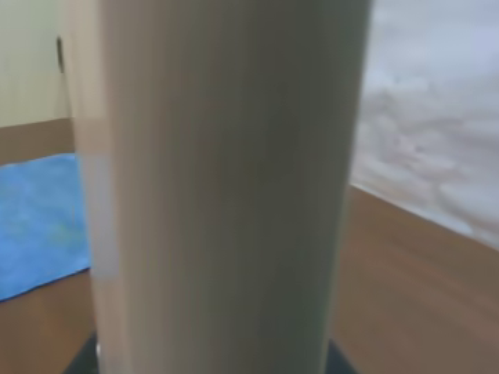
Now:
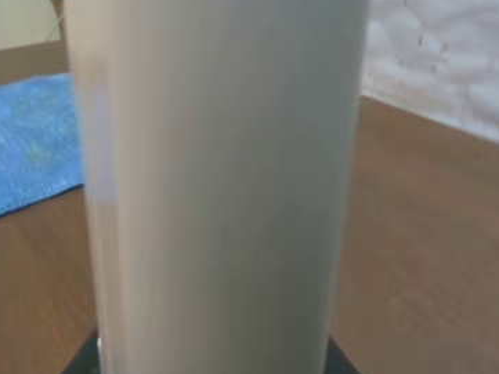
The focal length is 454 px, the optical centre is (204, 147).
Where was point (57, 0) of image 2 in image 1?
[63, 75]
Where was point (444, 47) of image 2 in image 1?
[417, 149]
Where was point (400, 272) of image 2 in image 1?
[376, 354]
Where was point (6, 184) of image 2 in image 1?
[34, 260]
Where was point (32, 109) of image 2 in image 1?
[53, 187]
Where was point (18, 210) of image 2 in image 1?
[46, 285]
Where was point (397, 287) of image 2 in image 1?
[373, 368]
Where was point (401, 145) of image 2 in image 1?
[382, 235]
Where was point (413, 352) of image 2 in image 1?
out of view
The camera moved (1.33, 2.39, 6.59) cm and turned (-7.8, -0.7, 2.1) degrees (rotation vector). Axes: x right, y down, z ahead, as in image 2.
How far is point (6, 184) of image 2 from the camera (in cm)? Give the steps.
Match in image 1: (34, 260)
Lens distortion: small
Without the rotation = (34, 260) rotated by (7.8, 0.7, -2.1) degrees = (47, 202)
Disparity in x = 47 - 6 = 41 px
Pixels from centre = 47 - 204 = -157 px
Depth = (focal length * move right - pixels from centre * move ahead) / disparity = (454 * 1.33 - (-157) * 6.59) / 41 = (603.82 - (-1034.63)) / 41 = 1638.45 / 41 = 40.0 cm
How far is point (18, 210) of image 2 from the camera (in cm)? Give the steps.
Match in image 1: (46, 285)
Lens distortion: small
Without the rotation = (46, 285) rotated by (7.8, 0.7, -2.1) degrees = (61, 225)
Disparity in x = 61 - 18 = 43 px
Pixels from centre = 61 - 204 = -143 px
Depth = (focal length * move right - pixels from centre * move ahead) / disparity = (454 * 1.33 - (-143) * 6.59) / 43 = (603.82 - (-942.37)) / 43 = 1546.19 / 43 = 36.0 cm
